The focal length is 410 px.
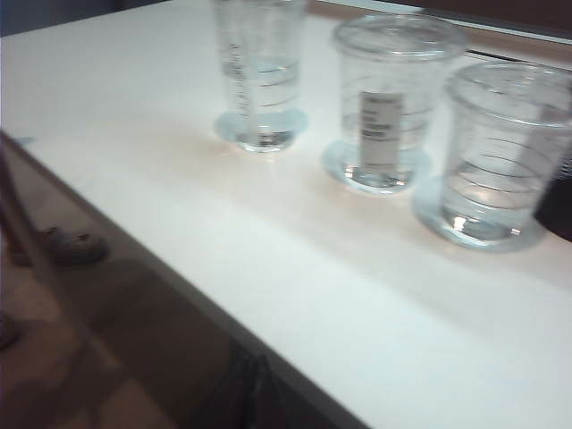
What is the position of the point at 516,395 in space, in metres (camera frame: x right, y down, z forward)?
(0.116, 0.094, 0.210)

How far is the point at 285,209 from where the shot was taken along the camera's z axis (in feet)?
1.093

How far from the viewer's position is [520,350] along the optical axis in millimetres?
229

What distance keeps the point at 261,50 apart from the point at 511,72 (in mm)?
189

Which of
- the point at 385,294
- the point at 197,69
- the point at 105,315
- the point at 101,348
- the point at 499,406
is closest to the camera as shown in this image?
the point at 499,406

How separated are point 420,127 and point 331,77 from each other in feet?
0.924

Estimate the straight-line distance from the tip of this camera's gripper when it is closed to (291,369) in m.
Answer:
0.140

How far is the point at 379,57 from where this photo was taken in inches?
10.67

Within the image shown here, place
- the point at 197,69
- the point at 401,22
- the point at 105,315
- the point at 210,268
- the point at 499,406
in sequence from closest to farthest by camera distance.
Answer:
the point at 499,406, the point at 210,268, the point at 401,22, the point at 197,69, the point at 105,315

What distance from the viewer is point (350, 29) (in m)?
0.303

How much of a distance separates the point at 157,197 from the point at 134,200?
1.9 cm

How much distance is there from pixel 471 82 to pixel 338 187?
0.136 m

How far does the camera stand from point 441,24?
299mm

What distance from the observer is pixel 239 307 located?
25.7 centimetres

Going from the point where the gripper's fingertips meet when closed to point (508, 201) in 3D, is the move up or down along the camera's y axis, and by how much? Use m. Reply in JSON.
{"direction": "up", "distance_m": 0.045}

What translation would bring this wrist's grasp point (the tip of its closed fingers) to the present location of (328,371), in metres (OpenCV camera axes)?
(0.029, 0.049, 0.126)

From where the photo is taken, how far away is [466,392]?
21.1 cm

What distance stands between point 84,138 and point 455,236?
14.95 inches

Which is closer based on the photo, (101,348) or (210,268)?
(210,268)

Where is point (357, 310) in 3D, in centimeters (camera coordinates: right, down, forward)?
(4.1, 6.0, 25.3)

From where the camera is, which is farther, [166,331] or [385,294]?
[166,331]

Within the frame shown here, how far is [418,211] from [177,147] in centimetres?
24.6

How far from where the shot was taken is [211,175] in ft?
1.230

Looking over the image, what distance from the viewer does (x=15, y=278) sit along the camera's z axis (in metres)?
1.321

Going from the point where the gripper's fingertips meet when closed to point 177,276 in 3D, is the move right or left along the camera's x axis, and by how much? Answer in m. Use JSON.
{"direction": "left", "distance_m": 0.069}

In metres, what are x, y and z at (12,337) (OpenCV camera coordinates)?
(-0.775, 0.346, 1.134)
